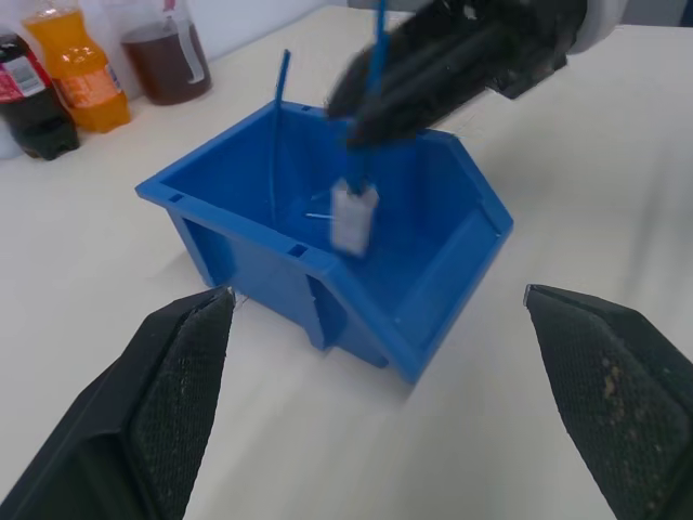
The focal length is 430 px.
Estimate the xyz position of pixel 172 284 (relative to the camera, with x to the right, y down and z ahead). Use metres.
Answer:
(-0.118, 0.016, 0.289)

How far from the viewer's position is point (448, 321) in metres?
0.21

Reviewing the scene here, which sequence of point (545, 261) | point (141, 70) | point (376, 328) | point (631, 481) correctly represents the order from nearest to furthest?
point (631, 481) < point (376, 328) < point (545, 261) < point (141, 70)

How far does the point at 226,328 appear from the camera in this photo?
99 mm

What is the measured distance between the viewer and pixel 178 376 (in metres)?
0.07

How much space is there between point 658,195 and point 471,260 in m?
0.19

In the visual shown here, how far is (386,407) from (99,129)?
498 mm

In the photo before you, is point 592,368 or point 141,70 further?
point 141,70

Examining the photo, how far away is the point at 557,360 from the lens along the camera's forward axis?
89mm

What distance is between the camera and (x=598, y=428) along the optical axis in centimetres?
7.5

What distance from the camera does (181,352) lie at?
0.235ft

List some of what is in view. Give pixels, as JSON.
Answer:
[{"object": "thin light-blue network cable", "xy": [378, 63]}]

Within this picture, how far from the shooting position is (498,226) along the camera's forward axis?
0.23 meters

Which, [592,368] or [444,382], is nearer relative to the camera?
[592,368]

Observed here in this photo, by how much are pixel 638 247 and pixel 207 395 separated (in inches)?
11.53

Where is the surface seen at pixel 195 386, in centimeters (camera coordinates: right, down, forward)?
(-2.7, 2.3, 7.7)

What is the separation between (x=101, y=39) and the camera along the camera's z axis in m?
0.51

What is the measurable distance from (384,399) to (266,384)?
0.209 ft
